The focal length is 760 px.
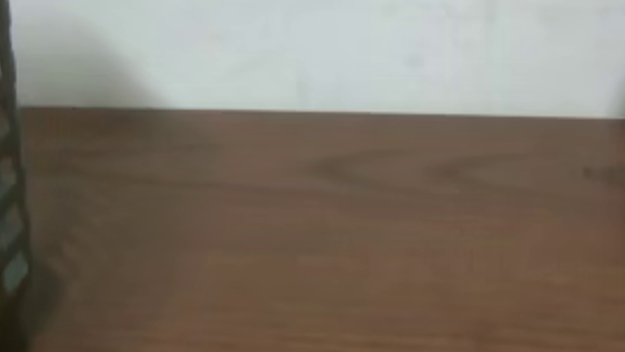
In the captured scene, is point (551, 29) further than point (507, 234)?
Yes

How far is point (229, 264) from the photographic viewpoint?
433mm

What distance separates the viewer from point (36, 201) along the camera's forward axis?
19.93 inches

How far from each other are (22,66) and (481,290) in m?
0.421

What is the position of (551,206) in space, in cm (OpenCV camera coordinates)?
(15.6, 2.0, 48.1)

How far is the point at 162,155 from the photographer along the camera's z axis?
0.561 metres

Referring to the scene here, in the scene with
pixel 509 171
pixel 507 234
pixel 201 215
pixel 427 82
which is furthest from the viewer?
pixel 427 82

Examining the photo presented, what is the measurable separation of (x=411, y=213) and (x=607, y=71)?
227mm

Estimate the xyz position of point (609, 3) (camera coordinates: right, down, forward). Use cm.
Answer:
(22.4, -13.0, 56.3)

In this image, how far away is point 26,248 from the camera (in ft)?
1.148

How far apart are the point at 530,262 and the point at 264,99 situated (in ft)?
0.914

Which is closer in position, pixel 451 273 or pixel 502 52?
pixel 451 273

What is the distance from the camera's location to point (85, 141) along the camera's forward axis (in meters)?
0.584

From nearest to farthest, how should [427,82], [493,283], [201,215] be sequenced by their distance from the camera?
[493,283] → [201,215] → [427,82]

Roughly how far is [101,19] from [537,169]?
349 mm

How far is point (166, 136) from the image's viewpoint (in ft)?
1.934

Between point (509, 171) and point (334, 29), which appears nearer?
point (509, 171)

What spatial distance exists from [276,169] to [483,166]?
147mm

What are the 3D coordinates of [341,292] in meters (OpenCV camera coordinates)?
(0.016, 0.063, 0.407)

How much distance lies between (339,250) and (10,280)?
0.182 metres

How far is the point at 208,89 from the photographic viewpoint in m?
0.624

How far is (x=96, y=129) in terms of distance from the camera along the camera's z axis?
605 millimetres

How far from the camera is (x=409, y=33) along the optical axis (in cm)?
58.7
